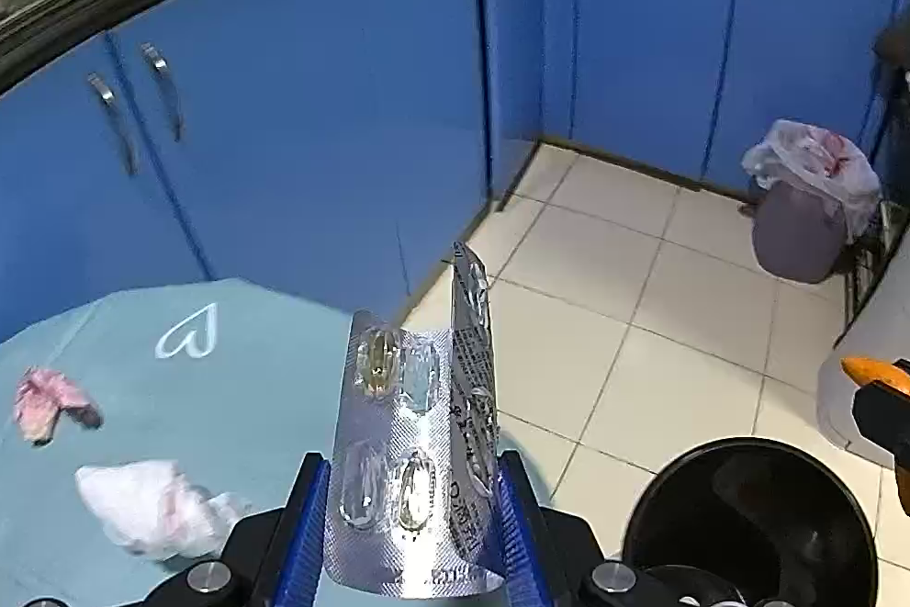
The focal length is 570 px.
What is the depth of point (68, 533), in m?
0.26
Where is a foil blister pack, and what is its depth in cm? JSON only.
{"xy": [410, 500], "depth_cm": 11.6}
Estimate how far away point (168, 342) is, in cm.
34.4
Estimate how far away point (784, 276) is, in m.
1.12
